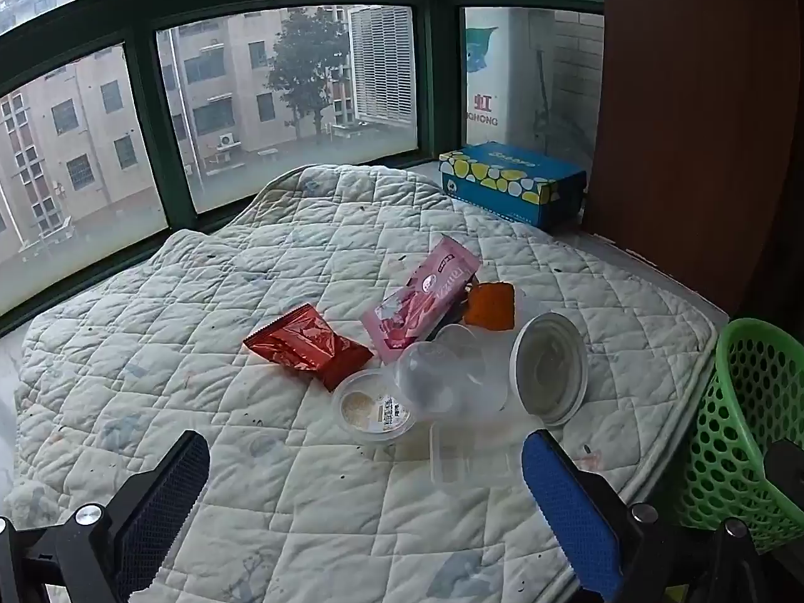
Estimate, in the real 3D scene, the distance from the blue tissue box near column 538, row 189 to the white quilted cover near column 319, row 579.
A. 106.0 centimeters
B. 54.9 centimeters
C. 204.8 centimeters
B
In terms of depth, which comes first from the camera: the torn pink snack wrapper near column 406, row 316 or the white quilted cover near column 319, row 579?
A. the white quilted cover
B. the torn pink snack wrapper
A
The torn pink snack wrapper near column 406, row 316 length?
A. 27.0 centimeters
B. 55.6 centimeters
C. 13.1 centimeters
C
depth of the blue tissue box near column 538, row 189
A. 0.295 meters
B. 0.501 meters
B
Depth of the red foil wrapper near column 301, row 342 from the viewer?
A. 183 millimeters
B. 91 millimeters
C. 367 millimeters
C
